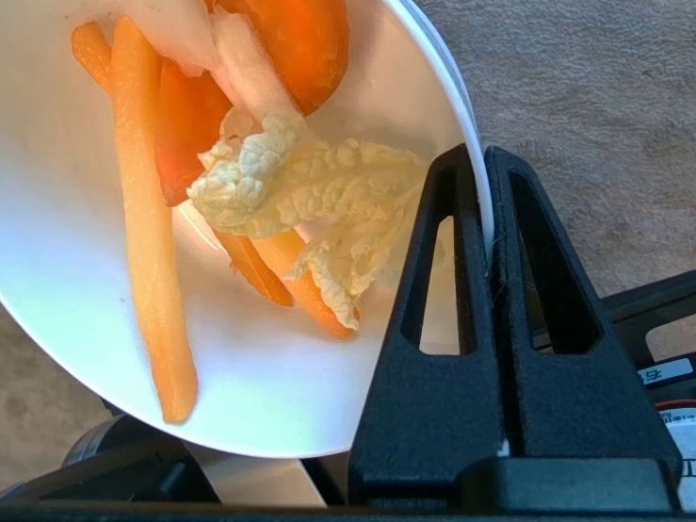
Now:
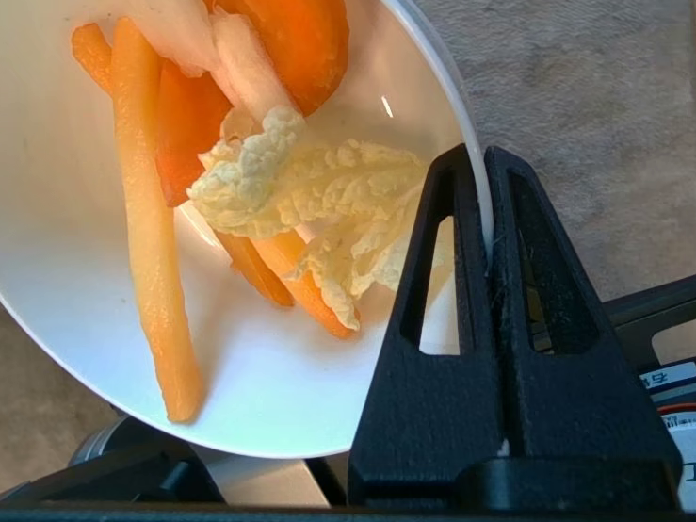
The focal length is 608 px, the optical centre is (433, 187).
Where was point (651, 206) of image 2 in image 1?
[670, 189]
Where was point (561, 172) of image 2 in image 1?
[579, 156]
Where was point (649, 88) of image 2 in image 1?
[669, 68]
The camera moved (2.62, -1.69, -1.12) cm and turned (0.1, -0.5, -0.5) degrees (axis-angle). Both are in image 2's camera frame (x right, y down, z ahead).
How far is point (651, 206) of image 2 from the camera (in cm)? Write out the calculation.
Same point in image 1: (670, 189)
Lens distortion: small
Without the rotation = (670, 189) rotated by (-0.1, 0.5, 0.5) degrees = (676, 192)
Shift in x = 676 - 651 = 25 px
Pixels from centre = 676 - 433 = 243 px
Depth = (focal length * move right - pixels from centre * move ahead) / shift = (608 * 2.62 - 243 * (-1.12)) / 25 = (1592.96 - (-272.16)) / 25 = 1865.12 / 25 = 74.6 cm
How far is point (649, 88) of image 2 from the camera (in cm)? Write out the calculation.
Same point in image 1: (669, 68)
Lens distortion: small
Without the rotation = (669, 68) rotated by (-0.1, 0.5, 0.5) degrees = (676, 71)
Shift in x = 676 - 649 = 27 px
Pixels from centre = 676 - 433 = 243 px
Depth = (focal length * move right - pixels from centre * move ahead) / shift = (608 * 2.62 - 243 * (-1.12)) / 27 = (1592.96 - (-272.16)) / 27 = 1865.12 / 27 = 69.1 cm
